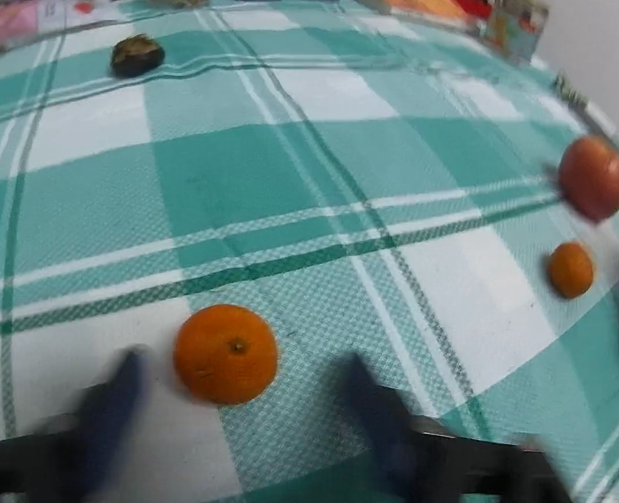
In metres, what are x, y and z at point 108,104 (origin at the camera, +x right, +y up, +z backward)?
(-0.128, 0.100, -0.196)

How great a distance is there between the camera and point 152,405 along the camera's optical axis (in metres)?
0.10

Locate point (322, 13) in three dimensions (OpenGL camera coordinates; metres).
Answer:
(0.030, 0.293, -0.376)

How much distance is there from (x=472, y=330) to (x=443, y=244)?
0.152 feet

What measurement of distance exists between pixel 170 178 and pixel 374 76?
20.2 centimetres

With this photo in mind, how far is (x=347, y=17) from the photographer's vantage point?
15.11 inches

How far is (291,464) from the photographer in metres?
0.10

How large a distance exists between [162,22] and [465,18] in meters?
0.49

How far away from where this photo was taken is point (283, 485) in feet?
0.32

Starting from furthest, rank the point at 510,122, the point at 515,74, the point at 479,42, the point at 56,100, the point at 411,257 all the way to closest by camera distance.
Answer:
1. the point at 479,42
2. the point at 515,74
3. the point at 510,122
4. the point at 56,100
5. the point at 411,257

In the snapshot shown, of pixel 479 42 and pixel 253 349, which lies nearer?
pixel 253 349

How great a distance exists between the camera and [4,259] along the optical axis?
0.12m

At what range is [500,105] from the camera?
1.013 ft

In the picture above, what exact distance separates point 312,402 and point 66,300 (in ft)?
0.33

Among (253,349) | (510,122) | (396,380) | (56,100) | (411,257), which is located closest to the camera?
(253,349)

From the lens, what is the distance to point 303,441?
107 mm

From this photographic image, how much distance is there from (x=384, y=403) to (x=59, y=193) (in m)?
0.17

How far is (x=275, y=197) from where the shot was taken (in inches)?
6.61

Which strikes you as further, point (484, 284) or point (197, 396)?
point (484, 284)

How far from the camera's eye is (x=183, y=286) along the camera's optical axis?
132 millimetres

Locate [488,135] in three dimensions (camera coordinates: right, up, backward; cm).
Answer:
(15.1, 9.4, -25.9)

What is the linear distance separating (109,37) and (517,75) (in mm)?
515
